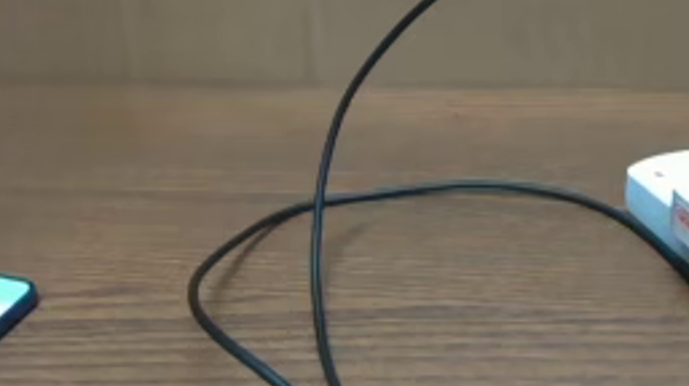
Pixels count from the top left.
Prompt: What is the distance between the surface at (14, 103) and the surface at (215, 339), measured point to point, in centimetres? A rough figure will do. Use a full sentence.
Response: The segment joining the surface at (14, 103) and the surface at (215, 339) has a length of 36 cm.

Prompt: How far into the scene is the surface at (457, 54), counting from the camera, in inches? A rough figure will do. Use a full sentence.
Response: The distance between the lens and the surface at (457, 54) is 24 in.

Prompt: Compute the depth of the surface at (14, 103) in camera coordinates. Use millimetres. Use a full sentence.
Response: The surface at (14, 103) is at a depth of 668 mm.

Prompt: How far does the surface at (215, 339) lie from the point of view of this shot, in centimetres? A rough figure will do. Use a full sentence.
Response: The z-distance from the camera to the surface at (215, 339) is 40 cm.

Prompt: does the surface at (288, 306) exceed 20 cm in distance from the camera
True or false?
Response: true

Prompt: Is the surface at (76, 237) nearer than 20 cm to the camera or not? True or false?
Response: false

